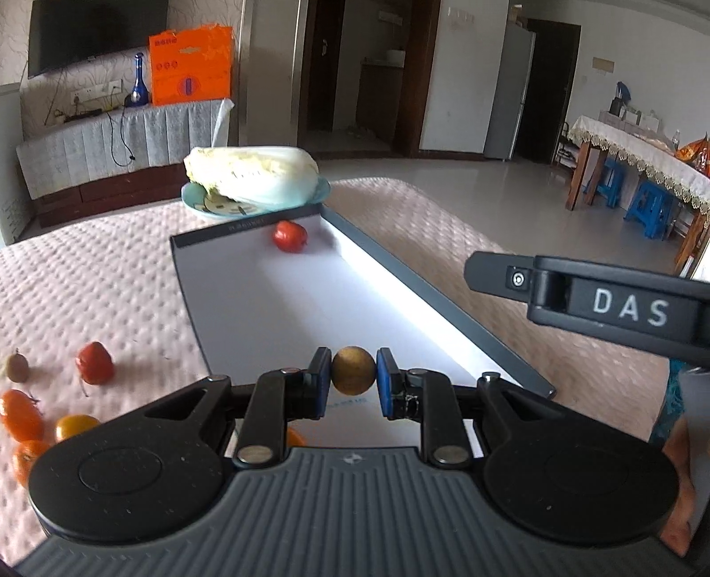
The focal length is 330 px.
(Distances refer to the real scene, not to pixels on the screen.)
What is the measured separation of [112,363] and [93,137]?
162.8cm

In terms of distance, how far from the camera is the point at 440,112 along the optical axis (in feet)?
7.963

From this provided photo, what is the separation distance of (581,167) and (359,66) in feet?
7.864

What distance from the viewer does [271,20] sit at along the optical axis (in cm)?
150.3

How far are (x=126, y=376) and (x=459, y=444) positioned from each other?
24.3cm

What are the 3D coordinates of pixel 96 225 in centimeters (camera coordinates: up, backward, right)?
(7.8, -37.6, -38.1)

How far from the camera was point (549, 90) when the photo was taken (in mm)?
2952

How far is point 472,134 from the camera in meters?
2.697

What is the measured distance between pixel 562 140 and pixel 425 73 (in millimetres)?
2260

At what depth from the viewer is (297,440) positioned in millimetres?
159

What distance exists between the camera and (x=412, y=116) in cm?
242.8

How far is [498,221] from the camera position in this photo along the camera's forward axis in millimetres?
1841

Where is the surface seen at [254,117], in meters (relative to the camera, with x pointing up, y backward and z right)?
(1.005, -1.835, -0.618)

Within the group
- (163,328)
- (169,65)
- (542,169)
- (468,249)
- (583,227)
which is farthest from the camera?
(542,169)

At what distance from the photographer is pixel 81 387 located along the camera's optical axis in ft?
0.592

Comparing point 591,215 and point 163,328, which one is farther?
point 591,215

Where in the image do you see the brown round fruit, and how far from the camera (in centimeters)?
(353, 370), 13.4 centimeters

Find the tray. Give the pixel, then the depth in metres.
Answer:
(249, 310), 0.272 metres

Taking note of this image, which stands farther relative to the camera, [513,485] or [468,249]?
[468,249]
